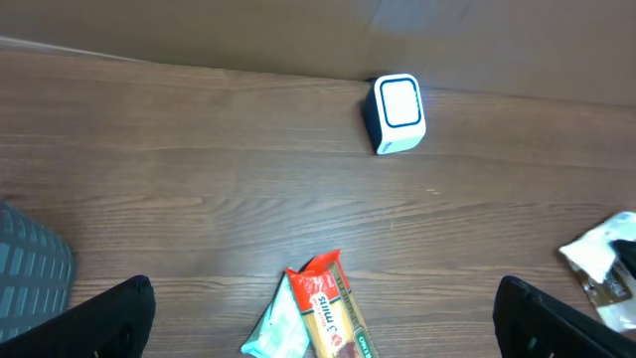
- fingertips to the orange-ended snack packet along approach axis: 273 mm
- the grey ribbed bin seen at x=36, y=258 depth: 342 mm
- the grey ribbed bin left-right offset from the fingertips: left 304 mm
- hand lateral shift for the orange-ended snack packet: right 12 mm
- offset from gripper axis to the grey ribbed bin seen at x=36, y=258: left 304 mm / down 153 mm
